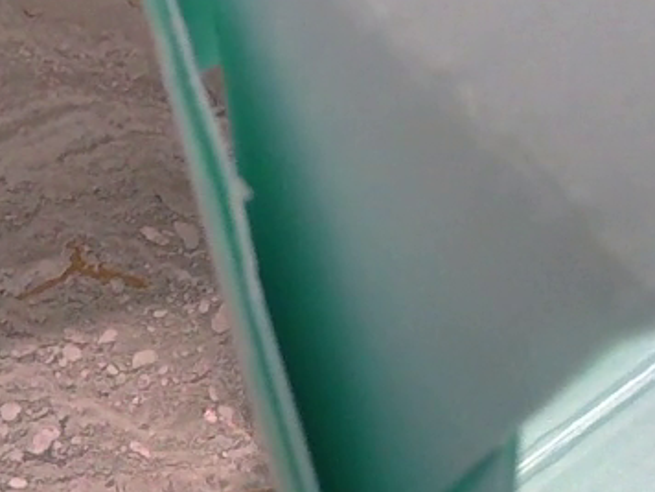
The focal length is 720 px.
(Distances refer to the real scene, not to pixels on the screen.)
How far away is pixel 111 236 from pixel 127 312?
1.4cm

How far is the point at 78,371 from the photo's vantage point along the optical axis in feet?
0.423

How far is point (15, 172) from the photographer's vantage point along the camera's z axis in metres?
0.123

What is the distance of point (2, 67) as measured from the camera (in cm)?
12.1

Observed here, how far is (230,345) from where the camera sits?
0.449 feet

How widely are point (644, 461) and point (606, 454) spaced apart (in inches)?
0.46

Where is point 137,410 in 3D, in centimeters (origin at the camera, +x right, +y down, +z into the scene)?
(-3.5, 3.0, 13.3)

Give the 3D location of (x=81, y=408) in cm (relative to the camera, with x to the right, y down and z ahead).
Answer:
(-4.5, 2.9, 13.0)

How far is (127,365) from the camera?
0.131 meters

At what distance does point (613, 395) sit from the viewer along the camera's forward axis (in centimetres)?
15.4

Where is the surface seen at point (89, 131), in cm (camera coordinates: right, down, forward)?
(-4.1, -1.9, 12.6)

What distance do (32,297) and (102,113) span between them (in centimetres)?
3.4

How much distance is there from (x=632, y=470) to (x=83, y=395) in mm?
122

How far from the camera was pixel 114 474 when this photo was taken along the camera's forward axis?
13.3 centimetres

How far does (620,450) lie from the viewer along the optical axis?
0.159m

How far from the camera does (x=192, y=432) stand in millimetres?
136
